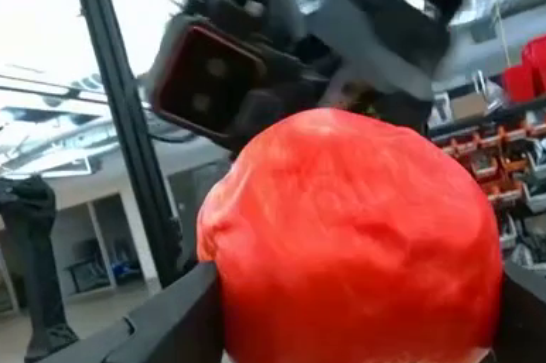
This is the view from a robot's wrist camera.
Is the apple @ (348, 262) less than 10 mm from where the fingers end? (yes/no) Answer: no
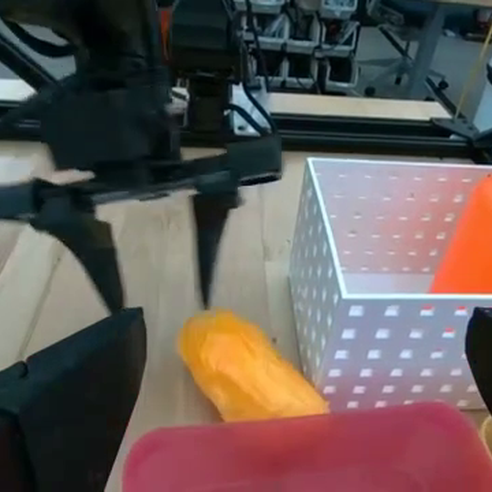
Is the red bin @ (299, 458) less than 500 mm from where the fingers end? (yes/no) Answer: yes
